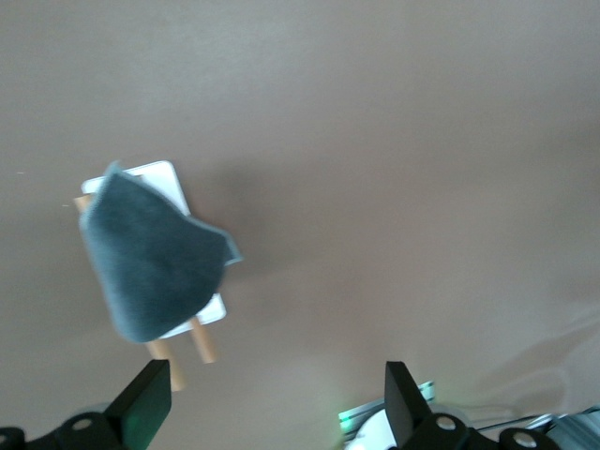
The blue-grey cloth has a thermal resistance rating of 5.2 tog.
Operator: For my depth test, please say which of the surface at (x=514, y=54) and the surface at (x=515, y=346) is the farther object.
Robot: surface at (x=515, y=346)
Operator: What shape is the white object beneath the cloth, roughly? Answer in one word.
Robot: Rectangular
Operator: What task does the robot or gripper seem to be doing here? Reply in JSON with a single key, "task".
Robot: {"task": "handling a blue-grey cloth draped over a white object with wooden legs or sticks"}
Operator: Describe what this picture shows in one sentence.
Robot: A blue-grey cloth lies draped over a white object with light wooden pieces sticking out, on a plain greyish-brown surface, with black gripper fingers at the bottom edge.
Operator: I'm trying to tell which is farther from the camera, the towel seen at (x=151, y=267) or the spot seen at (x=204, y=342).
Robot: spot seen at (x=204, y=342)
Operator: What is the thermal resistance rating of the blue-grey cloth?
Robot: 5.2 tog
